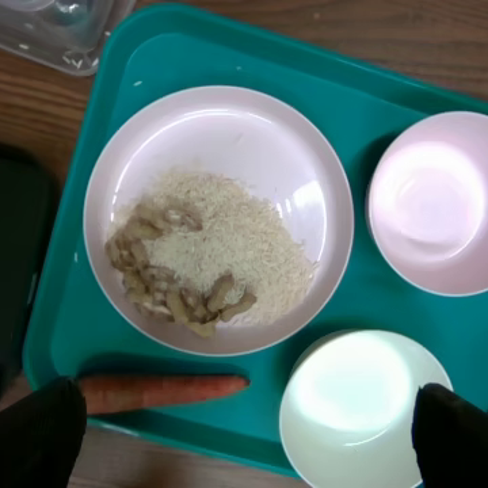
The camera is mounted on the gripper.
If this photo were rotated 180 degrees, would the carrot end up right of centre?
yes

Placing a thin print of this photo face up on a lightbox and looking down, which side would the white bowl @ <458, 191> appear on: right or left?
right

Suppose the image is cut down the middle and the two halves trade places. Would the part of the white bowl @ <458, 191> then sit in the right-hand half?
no

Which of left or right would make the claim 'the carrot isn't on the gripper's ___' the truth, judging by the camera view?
right

